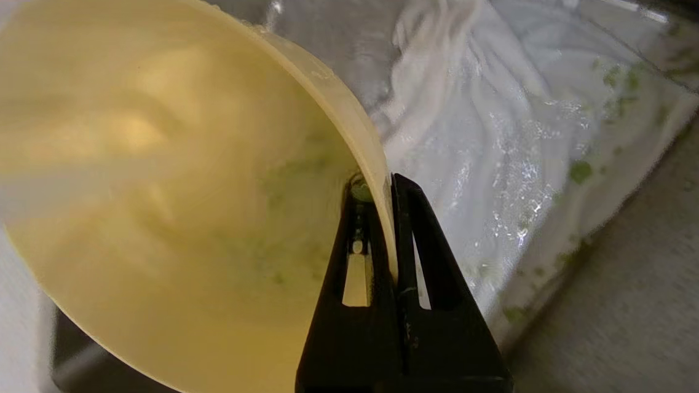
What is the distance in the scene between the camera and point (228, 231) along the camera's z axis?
197 mm

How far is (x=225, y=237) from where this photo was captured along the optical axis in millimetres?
197

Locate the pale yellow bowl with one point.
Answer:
[155, 185]

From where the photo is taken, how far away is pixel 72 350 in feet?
1.20

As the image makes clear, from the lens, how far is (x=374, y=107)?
396mm

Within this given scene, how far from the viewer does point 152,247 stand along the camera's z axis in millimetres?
192

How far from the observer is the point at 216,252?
0.20m

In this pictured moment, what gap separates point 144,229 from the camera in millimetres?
191

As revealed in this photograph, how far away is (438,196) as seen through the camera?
39.3 centimetres
